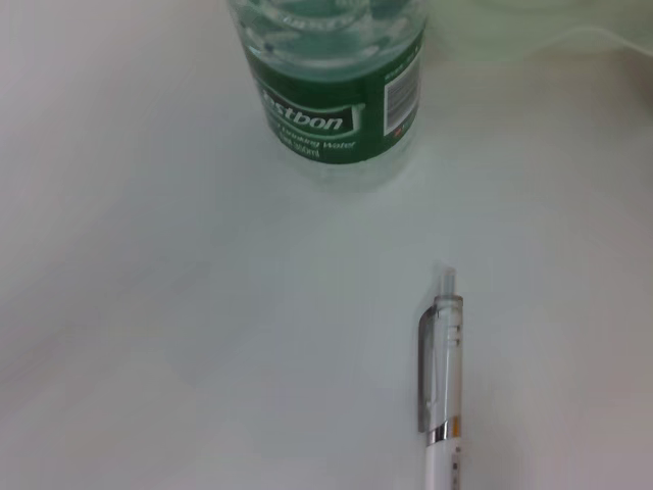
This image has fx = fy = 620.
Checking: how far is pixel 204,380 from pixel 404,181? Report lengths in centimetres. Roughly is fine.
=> They're about 11 centimetres apart.
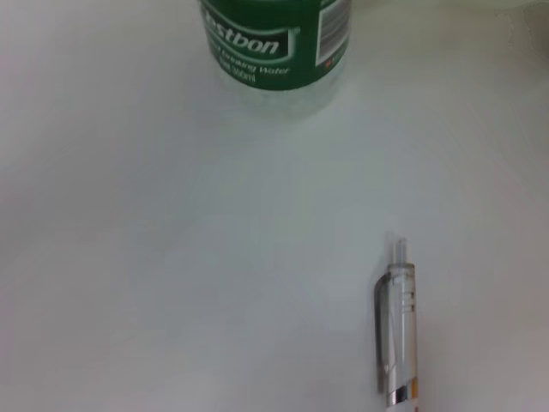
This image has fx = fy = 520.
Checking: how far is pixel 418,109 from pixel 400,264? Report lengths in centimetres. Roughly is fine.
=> They're about 7 centimetres apart.
